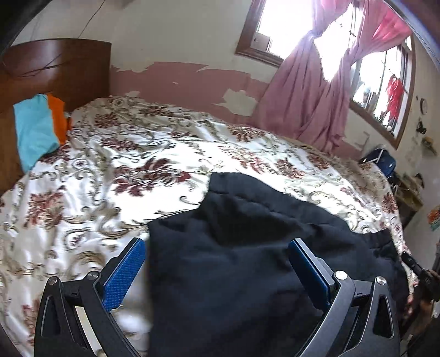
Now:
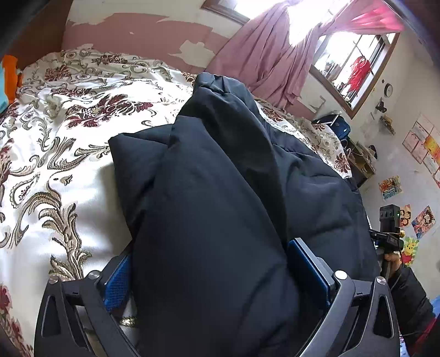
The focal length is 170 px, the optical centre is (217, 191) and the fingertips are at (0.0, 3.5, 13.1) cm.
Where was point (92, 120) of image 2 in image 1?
[137, 187]
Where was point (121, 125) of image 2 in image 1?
[161, 200]
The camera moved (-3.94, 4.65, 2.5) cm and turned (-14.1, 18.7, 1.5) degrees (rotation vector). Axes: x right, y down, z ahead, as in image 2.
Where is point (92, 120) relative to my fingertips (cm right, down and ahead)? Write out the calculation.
In image 1: (137, 187)
Lens distortion: too large to triangulate
Depth by eye: about 20.2 cm
Right of the camera: about -20.2 cm
Down from the camera: about -11.5 cm
From the fingertips = (right, down, depth) - fingertips = (-20.2, -11.5, 20.2) - (0.0, 3.5, 13.1) = (-20.2, -15.0, 7.1) cm
Between the fingers? no
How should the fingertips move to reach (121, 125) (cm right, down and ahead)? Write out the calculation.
In image 1: (161, 200)
Lens distortion: too large to triangulate
Depth by eye: about 19.3 cm
Right of the camera: about -13.1 cm
Down from the camera: about -9.0 cm
From the fingertips = (right, down, depth) - fingertips = (-13.1, -9.0, 19.3) - (0.0, 3.5, 13.1) = (-13.1, -12.5, 6.2) cm
Between the fingers? no
